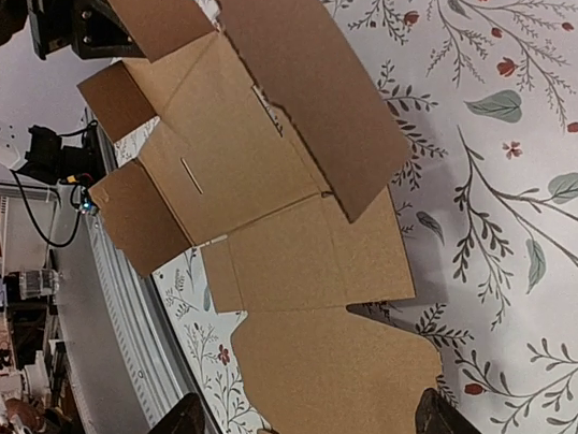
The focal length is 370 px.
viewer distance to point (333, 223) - 18.5 centimetres
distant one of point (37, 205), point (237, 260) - point (37, 205)
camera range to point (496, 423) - 15.9 centimetres
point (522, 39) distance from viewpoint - 16.4 centimetres
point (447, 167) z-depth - 19.6 centimetres
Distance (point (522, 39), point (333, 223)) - 15.5 centimetres
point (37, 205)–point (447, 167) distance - 101.4 centimetres
